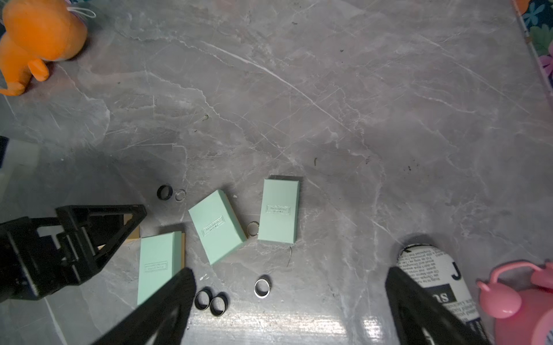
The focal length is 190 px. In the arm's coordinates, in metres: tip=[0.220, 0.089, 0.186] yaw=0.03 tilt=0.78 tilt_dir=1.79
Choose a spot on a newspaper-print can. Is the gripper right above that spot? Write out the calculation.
Newspaper-print can: pixel (431, 269)
Spot straight below the gripper: (309, 249)
Gap right in the picture ~ 0.131 m
Gap up in the picture ~ -0.014 m
Picture right, in the arm's axes = (cos(yaw), sin(yaw)) = (cos(0.03), sin(0.03)) = (1.000, 0.030)
Picture up, in the arm's axes = (-sin(yaw), cos(yaw)) = (-0.030, 1.000)
Move = gap right * picture right + gap up * picture up = 0.131 * (1.000, 0.030) + (-0.014) * (-0.030, 1.000) = (0.131, -0.010) m
New position = tip + move = (0.220, 0.089) + (0.131, -0.010) = (0.351, 0.079) m
Distance to move = sqrt(0.131**2 + (-0.010)**2) = 0.131 m
Lined up (within 0.02 m)? 0.131 >= 0.02, so no
